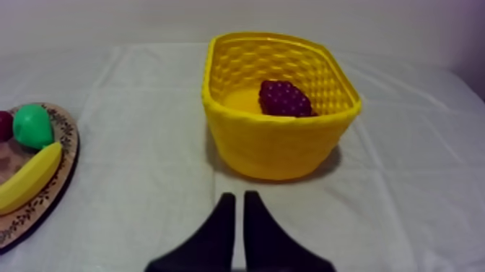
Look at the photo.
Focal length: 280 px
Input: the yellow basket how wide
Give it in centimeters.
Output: 15.8 cm
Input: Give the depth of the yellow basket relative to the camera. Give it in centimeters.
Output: 28.0 cm
